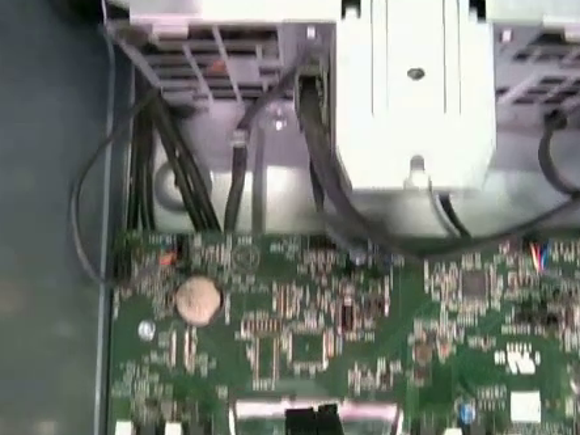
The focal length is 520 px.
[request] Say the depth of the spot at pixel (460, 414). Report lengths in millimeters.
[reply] 223
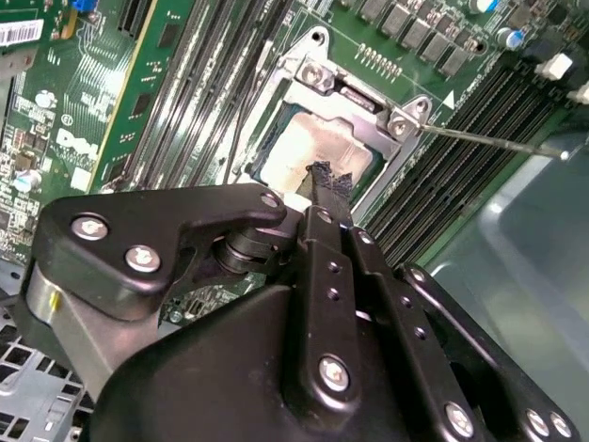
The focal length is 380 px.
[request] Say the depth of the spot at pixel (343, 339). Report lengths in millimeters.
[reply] 71
